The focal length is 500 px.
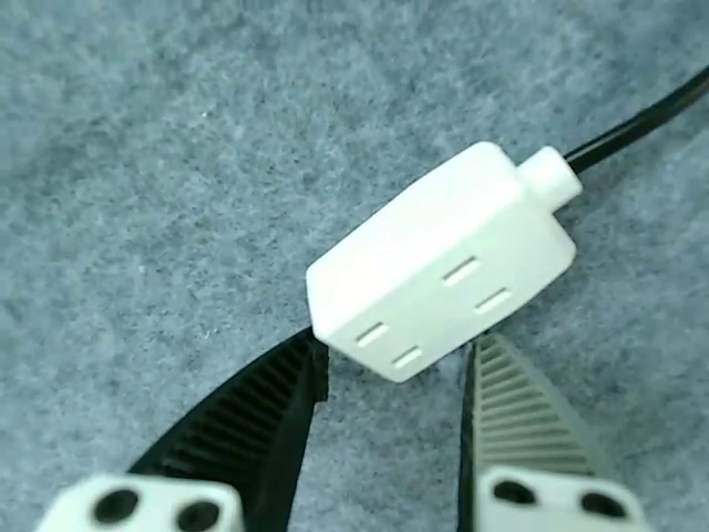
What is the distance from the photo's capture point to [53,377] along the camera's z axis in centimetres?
13.2

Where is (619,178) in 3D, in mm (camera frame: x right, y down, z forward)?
(57, -19, 108)

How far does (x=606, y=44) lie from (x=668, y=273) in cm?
5.6

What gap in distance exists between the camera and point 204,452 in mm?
86

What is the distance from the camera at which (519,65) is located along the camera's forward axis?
0.10 metres

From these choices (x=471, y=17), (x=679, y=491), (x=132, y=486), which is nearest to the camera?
(x=132, y=486)

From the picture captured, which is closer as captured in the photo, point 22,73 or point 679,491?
point 22,73

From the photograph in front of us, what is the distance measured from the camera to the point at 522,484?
0.246ft

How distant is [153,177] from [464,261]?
6.8 cm

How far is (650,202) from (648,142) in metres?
0.01

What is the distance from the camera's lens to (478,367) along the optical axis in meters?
0.11

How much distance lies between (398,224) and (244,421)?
47 millimetres

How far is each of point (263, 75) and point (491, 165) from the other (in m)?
0.05

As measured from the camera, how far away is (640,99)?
100 mm

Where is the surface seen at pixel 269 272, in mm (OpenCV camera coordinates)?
(-20, 2, 118)

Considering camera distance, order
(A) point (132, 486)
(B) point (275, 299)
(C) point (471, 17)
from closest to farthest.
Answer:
(A) point (132, 486)
(C) point (471, 17)
(B) point (275, 299)

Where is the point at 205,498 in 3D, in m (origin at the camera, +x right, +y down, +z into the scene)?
(-0.021, 0.033, 0.072)

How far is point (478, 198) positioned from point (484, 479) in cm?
4.5

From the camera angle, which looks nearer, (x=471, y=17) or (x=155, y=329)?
(x=471, y=17)

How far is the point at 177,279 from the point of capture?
0.391ft

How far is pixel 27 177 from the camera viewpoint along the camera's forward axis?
0.11 m

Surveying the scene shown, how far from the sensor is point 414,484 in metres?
0.15

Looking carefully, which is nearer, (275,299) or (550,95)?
(550,95)
